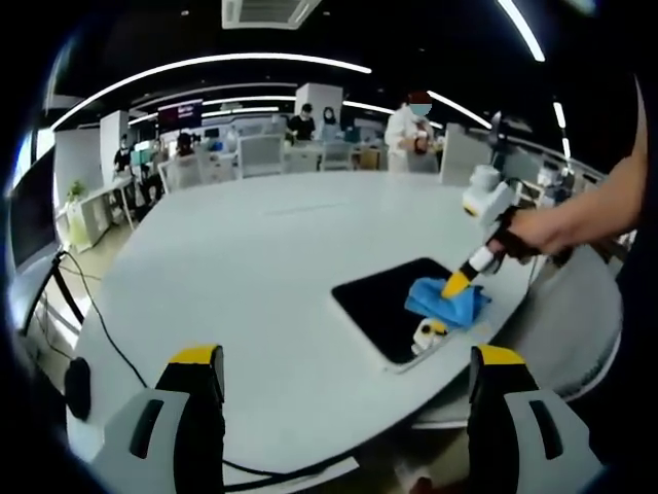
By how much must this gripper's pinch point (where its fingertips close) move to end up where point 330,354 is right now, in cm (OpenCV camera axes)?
(-0.9, 7.0, 11.1)

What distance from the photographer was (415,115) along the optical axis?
1.458 meters

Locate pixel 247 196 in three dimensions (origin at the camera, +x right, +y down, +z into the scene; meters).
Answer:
(-0.369, -0.220, 0.788)

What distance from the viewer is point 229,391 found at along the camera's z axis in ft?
0.574

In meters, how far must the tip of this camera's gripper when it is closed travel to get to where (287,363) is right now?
0.135

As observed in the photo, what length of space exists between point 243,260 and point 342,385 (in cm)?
30.1

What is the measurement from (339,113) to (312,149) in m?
2.397

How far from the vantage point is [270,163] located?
1.930 m

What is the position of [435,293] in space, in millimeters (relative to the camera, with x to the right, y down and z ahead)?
(142, 63, 301)

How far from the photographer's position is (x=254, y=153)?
180.3 cm

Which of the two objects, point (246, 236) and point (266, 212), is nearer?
point (246, 236)

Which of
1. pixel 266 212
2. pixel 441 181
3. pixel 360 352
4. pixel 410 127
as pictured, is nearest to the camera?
pixel 360 352

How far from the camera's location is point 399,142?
1.576 m

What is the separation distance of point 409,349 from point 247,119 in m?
5.893

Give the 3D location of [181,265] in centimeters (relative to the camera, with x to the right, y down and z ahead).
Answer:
(-33.0, 2.8, 36.4)

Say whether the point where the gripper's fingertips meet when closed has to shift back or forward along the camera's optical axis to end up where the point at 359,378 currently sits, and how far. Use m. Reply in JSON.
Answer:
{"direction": "forward", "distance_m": 0.085}

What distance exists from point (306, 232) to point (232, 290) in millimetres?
249

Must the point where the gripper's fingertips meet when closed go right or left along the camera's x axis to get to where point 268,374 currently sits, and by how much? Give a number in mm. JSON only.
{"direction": "left", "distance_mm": 77}

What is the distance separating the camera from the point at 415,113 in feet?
4.745

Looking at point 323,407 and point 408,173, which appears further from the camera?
point 408,173

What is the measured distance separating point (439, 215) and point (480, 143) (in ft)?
3.670

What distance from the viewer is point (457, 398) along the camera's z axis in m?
0.178

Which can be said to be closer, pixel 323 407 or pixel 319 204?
pixel 323 407

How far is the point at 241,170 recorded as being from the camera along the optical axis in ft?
6.051

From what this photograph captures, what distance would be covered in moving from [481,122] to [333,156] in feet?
14.841

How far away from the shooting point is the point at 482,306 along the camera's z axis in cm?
26.0

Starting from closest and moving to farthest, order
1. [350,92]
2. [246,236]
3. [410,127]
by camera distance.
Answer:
1. [246,236]
2. [410,127]
3. [350,92]
